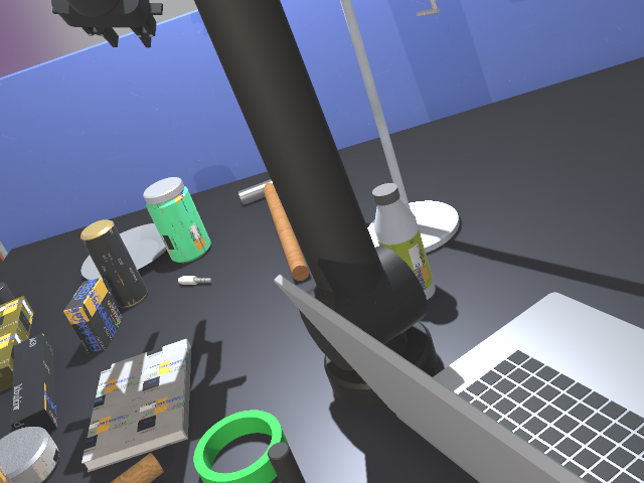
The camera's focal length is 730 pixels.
<question>Which one is farther, camera-wise: the spot at (328, 293) or the can at (114, 263)?</question>
<answer>can at (114, 263)</answer>
<question>Is it more than 40 cm from the camera to the spot at (521, 300)?</question>
<answer>yes</answer>
<question>Estimate depth: the spot at (333, 85). Measure in cm.</question>
<answer>133.7</answer>
<question>Give me the depth of the book at (140, 406). Measure in cm.</question>
<answer>86.7</answer>
<question>I'd like to know which is nearer the camera: the spot at (105, 449) or the jar at (177, 219).</question>
<answer>spot at (105, 449)</answer>
